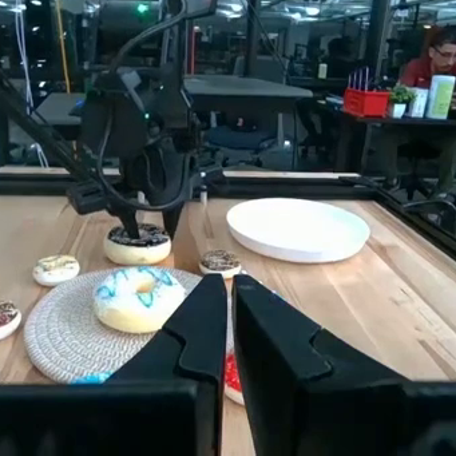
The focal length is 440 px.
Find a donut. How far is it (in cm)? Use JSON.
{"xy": [139, 294], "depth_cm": 38.3}
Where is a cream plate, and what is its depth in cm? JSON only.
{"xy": [292, 229], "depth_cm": 59.8}
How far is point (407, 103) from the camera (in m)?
2.250
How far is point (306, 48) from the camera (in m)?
3.659
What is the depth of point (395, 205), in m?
0.727
